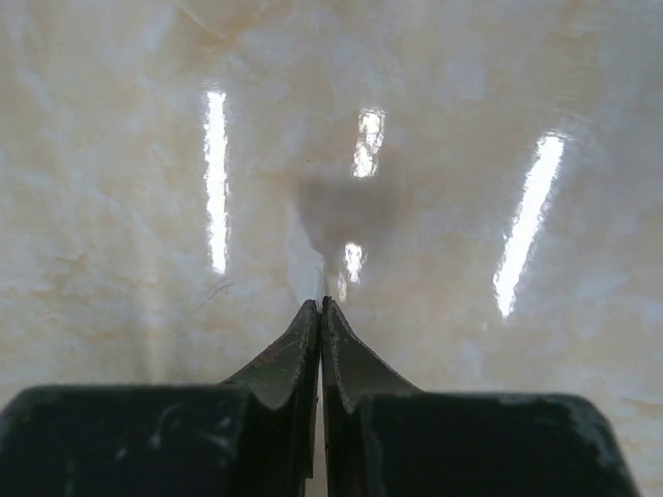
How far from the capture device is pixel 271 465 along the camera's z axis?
0.142ft

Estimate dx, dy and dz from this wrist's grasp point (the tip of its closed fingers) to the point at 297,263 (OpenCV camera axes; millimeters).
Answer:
(-15, -14, 78)

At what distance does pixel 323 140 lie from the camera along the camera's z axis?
0.20 m

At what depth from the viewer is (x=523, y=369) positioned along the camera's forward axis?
220mm

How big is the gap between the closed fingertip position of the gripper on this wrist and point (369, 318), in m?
0.09

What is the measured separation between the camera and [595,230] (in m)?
0.18

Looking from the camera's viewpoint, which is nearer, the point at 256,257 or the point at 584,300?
the point at 584,300

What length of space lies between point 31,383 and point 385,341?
0.30m

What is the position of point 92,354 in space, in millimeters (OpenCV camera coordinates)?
(-179, 77, 302)

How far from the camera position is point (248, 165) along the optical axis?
21.1 centimetres

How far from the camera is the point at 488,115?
0.17 m

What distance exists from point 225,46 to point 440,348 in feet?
0.63

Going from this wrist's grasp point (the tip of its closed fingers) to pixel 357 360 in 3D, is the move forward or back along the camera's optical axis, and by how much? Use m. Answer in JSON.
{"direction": "back", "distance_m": 0.060}

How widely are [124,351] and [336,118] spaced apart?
0.23 meters

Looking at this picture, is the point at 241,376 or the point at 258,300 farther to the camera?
the point at 258,300

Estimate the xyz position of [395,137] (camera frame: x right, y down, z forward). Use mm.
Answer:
(30, -53, 188)

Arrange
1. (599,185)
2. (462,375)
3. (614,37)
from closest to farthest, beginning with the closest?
(614,37) → (599,185) → (462,375)

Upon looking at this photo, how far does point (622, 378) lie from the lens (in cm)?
20.9

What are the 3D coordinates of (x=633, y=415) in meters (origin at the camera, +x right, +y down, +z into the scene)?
(0.162, 0.088, 0.215)

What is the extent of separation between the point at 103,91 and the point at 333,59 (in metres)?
0.13

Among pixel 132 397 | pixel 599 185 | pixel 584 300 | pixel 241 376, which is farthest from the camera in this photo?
pixel 584 300

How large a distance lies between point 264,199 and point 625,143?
0.546 feet

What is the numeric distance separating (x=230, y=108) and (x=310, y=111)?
41mm

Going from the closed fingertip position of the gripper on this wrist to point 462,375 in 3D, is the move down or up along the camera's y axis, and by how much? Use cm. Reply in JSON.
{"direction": "down", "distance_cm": 5.0}

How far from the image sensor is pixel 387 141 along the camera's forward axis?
190mm

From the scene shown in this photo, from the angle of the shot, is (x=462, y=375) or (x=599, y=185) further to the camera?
(x=462, y=375)

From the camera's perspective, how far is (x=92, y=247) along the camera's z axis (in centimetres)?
26.0
